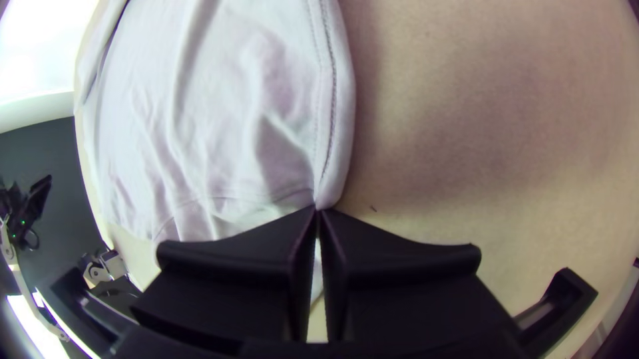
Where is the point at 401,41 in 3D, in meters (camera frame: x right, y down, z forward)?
(0.035, -0.047, 0.085)

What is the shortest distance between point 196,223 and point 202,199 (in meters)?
0.027

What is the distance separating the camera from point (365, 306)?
0.110 feet

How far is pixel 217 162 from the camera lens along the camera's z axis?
0.131 metres

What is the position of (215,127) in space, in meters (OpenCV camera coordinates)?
(-0.062, -0.014, 0.128)

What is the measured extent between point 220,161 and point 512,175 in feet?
0.517

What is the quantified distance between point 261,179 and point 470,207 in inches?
4.11

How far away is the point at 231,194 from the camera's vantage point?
13.0 centimetres

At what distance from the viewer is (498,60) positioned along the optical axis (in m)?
0.069

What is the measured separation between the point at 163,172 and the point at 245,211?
9.4cm

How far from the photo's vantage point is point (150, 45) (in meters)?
0.151

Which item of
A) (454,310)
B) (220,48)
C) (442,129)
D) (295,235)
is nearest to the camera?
(454,310)

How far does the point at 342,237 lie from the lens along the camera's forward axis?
0.062 m

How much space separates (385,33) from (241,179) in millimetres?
106

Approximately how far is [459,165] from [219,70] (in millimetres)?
135

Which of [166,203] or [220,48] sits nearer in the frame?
[220,48]

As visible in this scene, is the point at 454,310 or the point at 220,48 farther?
the point at 220,48

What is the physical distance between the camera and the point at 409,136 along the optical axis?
0.092 m

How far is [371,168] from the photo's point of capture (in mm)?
101

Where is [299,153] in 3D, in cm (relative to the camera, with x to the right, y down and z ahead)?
(-0.9, 0.1, 10.8)

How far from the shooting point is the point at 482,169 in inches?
3.21

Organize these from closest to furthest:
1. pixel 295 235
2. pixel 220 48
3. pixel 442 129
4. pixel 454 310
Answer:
1. pixel 454 310
2. pixel 295 235
3. pixel 442 129
4. pixel 220 48
